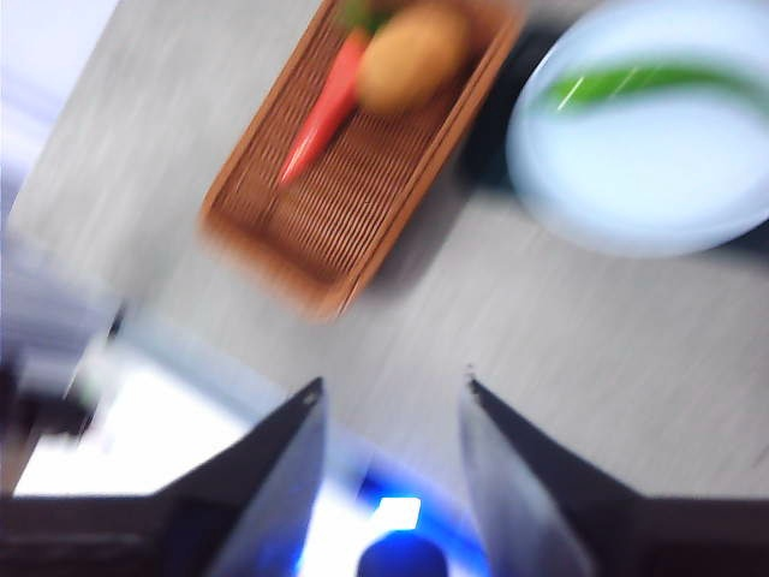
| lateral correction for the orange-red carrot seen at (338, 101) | Left |
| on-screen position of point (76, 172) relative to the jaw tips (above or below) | Above |
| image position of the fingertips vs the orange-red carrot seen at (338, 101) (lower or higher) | Lower |
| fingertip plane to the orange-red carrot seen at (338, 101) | 39 centimetres |
